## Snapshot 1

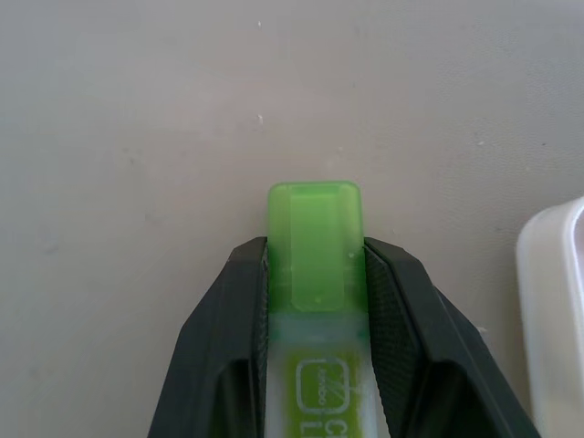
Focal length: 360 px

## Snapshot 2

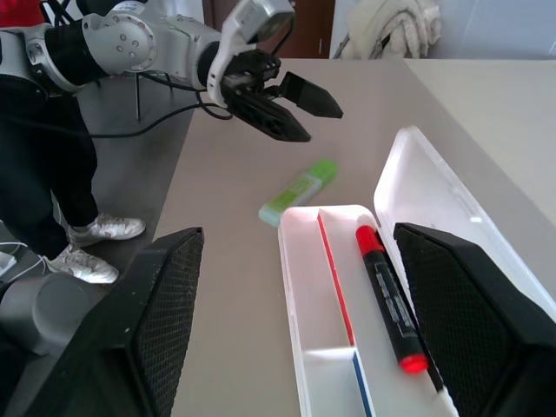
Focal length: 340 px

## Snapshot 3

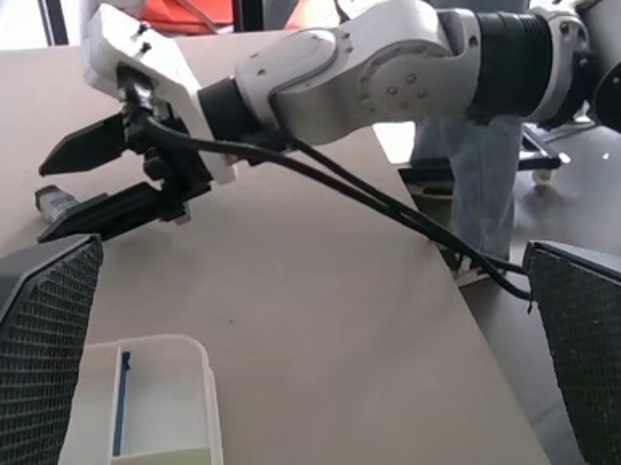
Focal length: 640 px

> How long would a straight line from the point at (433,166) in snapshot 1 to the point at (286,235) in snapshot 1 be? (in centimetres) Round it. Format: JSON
{"value_cm": 6}
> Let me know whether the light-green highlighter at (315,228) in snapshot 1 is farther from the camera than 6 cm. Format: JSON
{"value": true}
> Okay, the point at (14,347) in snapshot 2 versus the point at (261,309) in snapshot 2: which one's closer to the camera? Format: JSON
{"value": "point at (261,309) in snapshot 2"}
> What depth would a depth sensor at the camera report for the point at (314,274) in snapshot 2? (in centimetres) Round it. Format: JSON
{"value_cm": 29}
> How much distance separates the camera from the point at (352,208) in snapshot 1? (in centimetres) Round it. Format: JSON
{"value_cm": 9}
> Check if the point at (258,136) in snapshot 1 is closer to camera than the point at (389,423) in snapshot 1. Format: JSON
{"value": false}
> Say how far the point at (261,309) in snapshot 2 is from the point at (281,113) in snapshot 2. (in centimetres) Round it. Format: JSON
{"value_cm": 16}
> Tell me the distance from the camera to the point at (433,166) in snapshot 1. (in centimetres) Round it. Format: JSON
{"value_cm": 11}
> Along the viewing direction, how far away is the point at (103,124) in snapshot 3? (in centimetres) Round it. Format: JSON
{"value_cm": 38}
